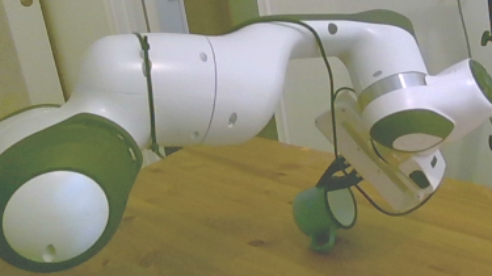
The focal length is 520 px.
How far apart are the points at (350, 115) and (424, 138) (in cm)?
16.0
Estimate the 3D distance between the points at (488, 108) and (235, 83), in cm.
33.0
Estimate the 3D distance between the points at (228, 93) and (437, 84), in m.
0.270
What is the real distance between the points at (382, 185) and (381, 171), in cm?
2.6
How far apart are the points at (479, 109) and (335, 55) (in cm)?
18.5
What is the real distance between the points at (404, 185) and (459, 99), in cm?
20.3
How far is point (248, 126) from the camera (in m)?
0.470
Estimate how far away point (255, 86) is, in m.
0.464
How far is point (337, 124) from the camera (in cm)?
76.4
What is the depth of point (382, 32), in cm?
62.7
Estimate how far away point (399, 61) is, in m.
0.608
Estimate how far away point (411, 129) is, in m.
0.581
